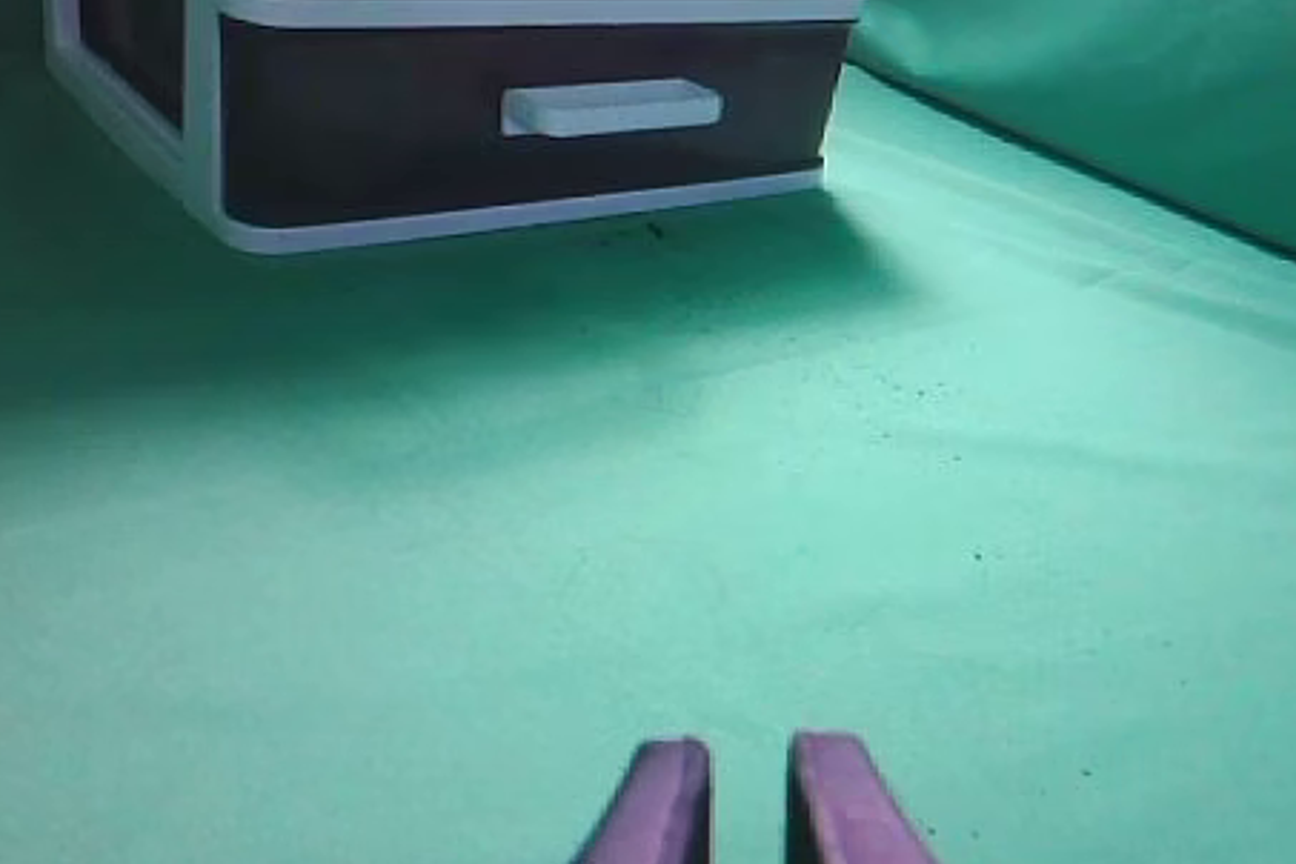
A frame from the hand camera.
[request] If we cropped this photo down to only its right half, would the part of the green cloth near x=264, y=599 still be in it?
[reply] no
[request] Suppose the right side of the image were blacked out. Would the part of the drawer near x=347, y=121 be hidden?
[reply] no
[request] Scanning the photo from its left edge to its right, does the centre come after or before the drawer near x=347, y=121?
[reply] after
